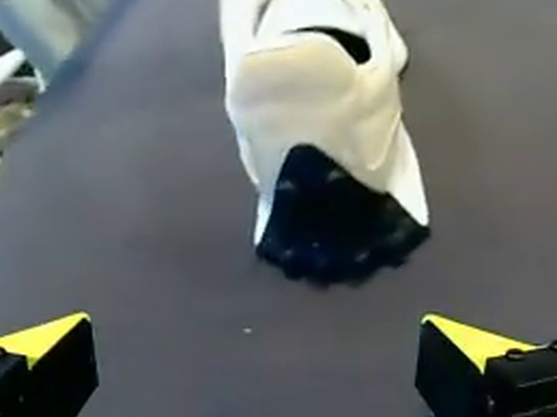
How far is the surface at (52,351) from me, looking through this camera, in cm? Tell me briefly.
The distance between the lens and the surface at (52,351) is 9.3 centimetres.
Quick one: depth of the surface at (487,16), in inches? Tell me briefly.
From the lens, the surface at (487,16) is about 12.9 inches away.
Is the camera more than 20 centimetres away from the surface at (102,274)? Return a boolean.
true
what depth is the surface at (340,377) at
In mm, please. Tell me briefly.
From the viewpoint of this photo, the surface at (340,377) is 199 millimetres away.
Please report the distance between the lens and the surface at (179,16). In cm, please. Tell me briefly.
The z-distance from the camera to the surface at (179,16) is 50.6 centimetres.
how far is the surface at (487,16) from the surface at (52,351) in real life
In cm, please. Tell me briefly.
As the crow flies, the surface at (52,351) to the surface at (487,16) is 38.0 centimetres.
